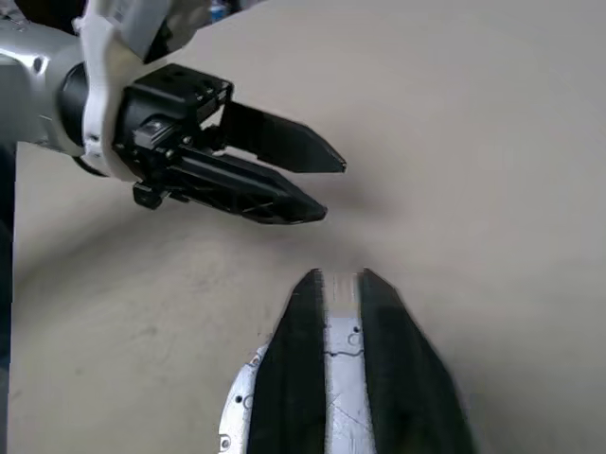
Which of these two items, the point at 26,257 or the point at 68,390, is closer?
the point at 68,390

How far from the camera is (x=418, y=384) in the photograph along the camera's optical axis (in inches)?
2.53

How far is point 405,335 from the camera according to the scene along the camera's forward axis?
7.2 cm

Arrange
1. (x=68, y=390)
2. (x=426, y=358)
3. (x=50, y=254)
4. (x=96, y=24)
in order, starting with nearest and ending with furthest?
(x=426, y=358) < (x=96, y=24) < (x=68, y=390) < (x=50, y=254)

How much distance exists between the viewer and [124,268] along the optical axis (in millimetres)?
255

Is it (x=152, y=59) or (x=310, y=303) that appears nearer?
(x=310, y=303)

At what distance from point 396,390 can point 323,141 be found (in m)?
0.151

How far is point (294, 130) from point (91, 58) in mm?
97

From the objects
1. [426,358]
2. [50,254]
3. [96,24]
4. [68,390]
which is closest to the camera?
[426,358]

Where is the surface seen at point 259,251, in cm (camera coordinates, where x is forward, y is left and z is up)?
(23.7, 2.4, -1.5)

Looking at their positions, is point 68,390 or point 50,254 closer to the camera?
point 68,390

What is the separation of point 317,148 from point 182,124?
0.227ft

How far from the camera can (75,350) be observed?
0.221m

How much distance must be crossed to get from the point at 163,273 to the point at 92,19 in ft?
0.495

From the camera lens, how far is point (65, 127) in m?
0.182

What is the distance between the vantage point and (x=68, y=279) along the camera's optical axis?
26.2 centimetres

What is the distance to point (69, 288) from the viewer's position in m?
0.255

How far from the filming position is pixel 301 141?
19.9 centimetres

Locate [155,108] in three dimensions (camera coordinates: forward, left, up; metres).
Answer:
(0.164, 0.063, 0.053)

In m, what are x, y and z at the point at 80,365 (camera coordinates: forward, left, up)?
(0.214, 0.125, -0.080)

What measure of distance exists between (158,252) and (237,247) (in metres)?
0.059

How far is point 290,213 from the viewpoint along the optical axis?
163 millimetres

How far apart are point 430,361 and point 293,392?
0.026 metres
